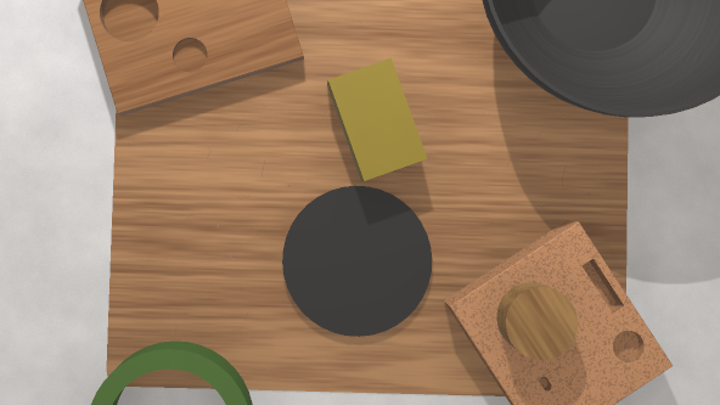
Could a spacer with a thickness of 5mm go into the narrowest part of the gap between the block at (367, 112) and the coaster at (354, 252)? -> no
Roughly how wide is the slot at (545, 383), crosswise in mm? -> 5
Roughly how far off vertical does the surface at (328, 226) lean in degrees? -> 90
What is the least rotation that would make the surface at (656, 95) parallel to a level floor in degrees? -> 59
